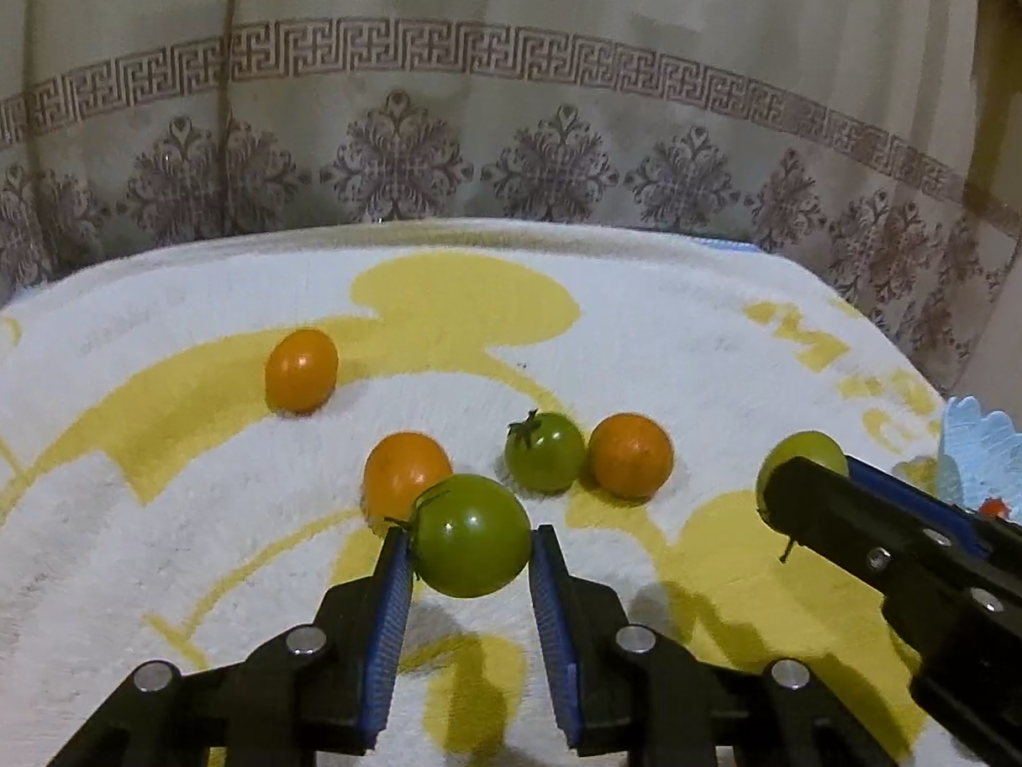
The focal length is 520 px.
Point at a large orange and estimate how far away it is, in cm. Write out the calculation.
Location: (627, 448)
Edges: (631, 413), (631, 499)
Size in pixels = 499 - 413 = 86 px
Physical size ~ 3.8 cm
Depth = focal length * physical size / size in pixels = 520 * 3.8 / 86 = 23.0 cm
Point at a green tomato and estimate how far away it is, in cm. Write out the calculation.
Location: (468, 528)
Edges: (463, 473), (476, 596)
Size in pixels = sqrt((476 - 463)**2 + (596 - 473)**2) = 124 px
Physical size ~ 2.9 cm
Depth = focal length * physical size / size in pixels = 520 * 2.9 / 124 = 12.2 cm
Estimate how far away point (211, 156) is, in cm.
38.4
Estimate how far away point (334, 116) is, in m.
0.384
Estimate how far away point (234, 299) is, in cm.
31.7
